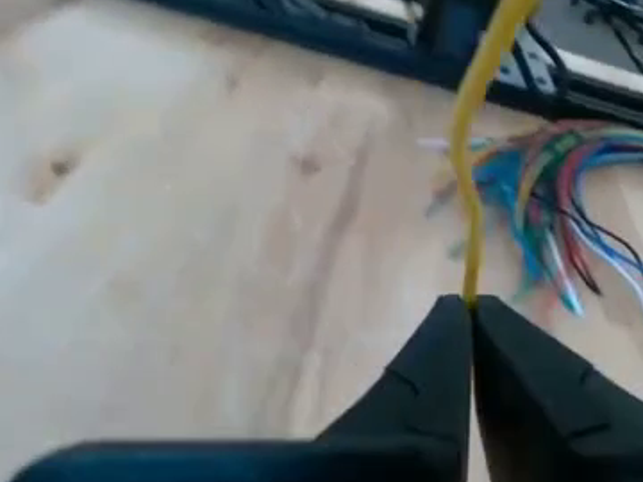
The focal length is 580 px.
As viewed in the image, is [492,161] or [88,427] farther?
[492,161]

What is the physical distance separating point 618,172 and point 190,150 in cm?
28.1

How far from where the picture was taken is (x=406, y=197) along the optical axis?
1.009 ft

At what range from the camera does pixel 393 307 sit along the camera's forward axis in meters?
0.245

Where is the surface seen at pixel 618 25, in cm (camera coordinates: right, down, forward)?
(173.5, -126.2, 313.2)

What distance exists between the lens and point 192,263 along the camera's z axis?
245 millimetres

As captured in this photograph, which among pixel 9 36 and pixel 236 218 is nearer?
pixel 236 218

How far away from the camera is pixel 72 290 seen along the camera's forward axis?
0.226 m

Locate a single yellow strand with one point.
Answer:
(468, 275)

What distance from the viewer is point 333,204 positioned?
292 millimetres

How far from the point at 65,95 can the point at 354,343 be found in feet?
0.679

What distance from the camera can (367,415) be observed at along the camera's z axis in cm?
6.3

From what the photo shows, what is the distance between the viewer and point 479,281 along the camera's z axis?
26.7 cm

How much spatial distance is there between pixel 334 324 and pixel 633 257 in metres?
0.181

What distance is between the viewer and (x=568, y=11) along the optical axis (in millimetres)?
3212

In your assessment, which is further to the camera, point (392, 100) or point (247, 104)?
point (392, 100)

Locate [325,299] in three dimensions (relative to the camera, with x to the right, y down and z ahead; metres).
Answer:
(0.003, 0.024, 0.243)

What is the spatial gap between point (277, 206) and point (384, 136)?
0.102m
